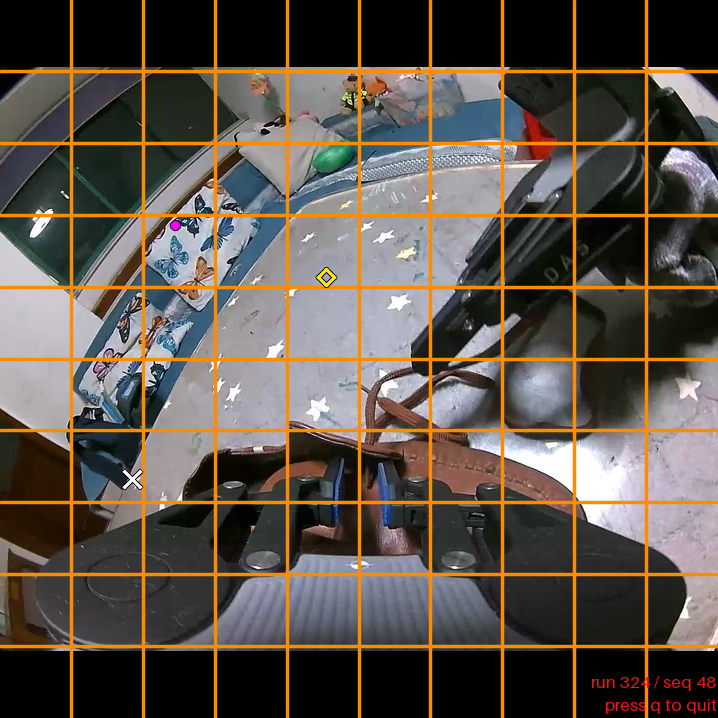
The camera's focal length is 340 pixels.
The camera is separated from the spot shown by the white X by 16 in.
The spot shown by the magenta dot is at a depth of 56 in.
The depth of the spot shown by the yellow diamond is 15 in.
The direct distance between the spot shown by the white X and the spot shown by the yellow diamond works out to 16 in.
